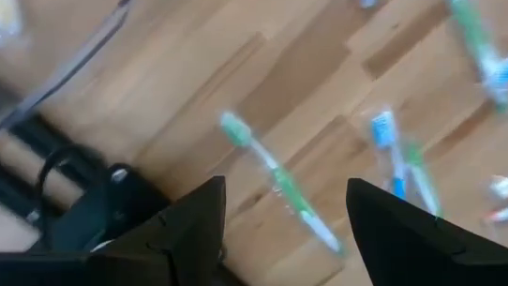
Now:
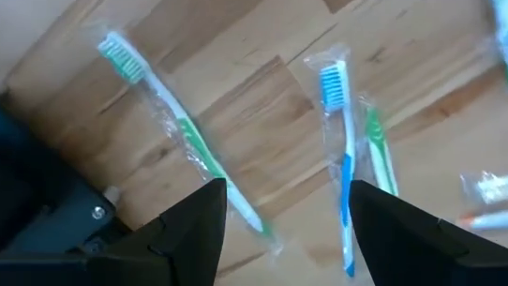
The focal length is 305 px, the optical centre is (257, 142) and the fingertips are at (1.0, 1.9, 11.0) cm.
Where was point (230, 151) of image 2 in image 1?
[310, 187]
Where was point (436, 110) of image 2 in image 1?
[453, 136]
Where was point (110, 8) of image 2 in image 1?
[224, 95]
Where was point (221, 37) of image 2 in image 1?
[301, 106]
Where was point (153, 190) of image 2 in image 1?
[248, 231]
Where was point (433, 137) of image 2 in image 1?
[455, 155]
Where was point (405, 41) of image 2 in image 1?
[424, 92]
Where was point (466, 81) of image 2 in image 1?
[469, 114]
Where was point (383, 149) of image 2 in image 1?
[423, 170]
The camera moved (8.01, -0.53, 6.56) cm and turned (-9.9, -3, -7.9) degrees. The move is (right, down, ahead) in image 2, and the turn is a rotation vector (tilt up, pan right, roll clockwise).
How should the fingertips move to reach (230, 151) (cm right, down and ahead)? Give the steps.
Same point in image 1: (310, 187)
Lens distortion: small
With the camera's turn undone = (310, 187) rotated by (9.9, 3, 7.9) degrees = (323, 142)
Parallax in x = 323 - 230 = 93 px
Pixels from centre = 323 - 257 = 66 px
Depth = (focal length * move right - pixels from centre * move ahead) / parallax = (305 * 8.01 - 66 * 6.56) / 93 = (2443.05 - 432.96) / 93 = 2010.09 / 93 = 21.6 cm
Right of the camera = (x - centre x) * depth / focal length = (230 - 257) * 21.6 / 305 = -1.9 cm
Down from the camera = (y - centre y) * depth / focal length = (151 - 142) * 21.6 / 305 = 0.6 cm
Offset = (right, down, depth) - fingertips = (-1.9, 0.6, 21.6) - (1.0, 1.9, 11.0) = (-2.9, -1.3, 10.6) cm
Is that point where the fingertips would close? no
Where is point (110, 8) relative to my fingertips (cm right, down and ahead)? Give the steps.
Same point in image 1: (224, 95)
Lens distortion: small
With the camera's turn undone = (224, 95) rotated by (9.9, 3, 7.9) degrees = (250, 36)
Parallax in x = 250 - 110 = 140 px
Pixels from centre = 250 - 257 = -7 px
Depth = (focal length * move right - pixels from centre * move ahead) / parallax = (305 * 8.01 - (-7) * 6.56) / 140 = (2443.05 - (-45.92)) / 140 = 2488.97 / 140 = 17.8 cm
Right of the camera = (x - centre x) * depth / focal length = (110 - 257) * 17.8 / 305 = -8.6 cm
Down from the camera = (y - centre y) * depth / focal length = (8 - 142) * 17.8 / 305 = -7.8 cm
Offset = (right, down, depth) - fingertips = (-8.6, -7.8, 17.8) - (1.0, 1.9, 11.0) = (-9.6, -9.7, 6.8) cm
Is that point where the fingertips would close? no
